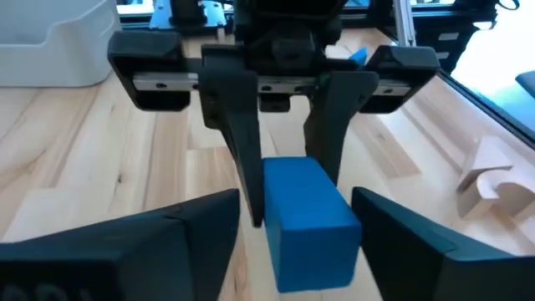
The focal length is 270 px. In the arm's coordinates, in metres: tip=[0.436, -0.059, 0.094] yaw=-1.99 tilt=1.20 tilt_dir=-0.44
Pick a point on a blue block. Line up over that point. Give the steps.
Blue block: at (313, 224)
Going straight down, the gripper lands at: (295, 200)
Gap right in the picture ≈ 0.005 m
Gap up in the picture ≈ -0.016 m
Picture right, in the arm's axes = (cos(yaw), sin(yaw)) = (cos(-1.99), sin(-1.99)) = (-0.407, -0.913)
Picture up, in the arm's axes = (-sin(yaw), cos(yaw)) = (0.913, -0.407)
Move = gap right · picture right + gap up · picture up = 0.005 · (-0.407, -0.913) + (-0.016) · (0.913, -0.407) = (-0.017, 0.002) m
New position = tip + move = (0.436, -0.059) + (-0.017, 0.002) = (0.419, -0.057) m
Distance to move = √((-0.017)² + 0.002²) = 0.017 m
Lined up to begin with (within 0.02 m)? 0.017 < 0.02, so yes
